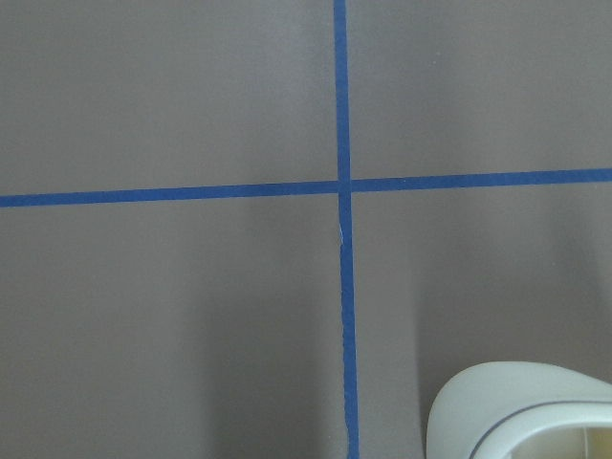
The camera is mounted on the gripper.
* **depth reading for point column 213, row 380:** 349 millimeters
* **point column 213, row 380 ↔ point column 112, row 306 distance:** 103 millimeters
* **true distance point column 441, row 130 to point column 8, row 269:** 378 millimeters
* **distance between point column 545, row 68 and point column 576, row 160:** 76 millimeters
* **distance from camera to point column 467, row 90:** 349 millimeters
* **point column 576, row 160 depth estimate:** 336 millimeters
* **point column 8, row 269 z distance from camera:** 375 millimeters
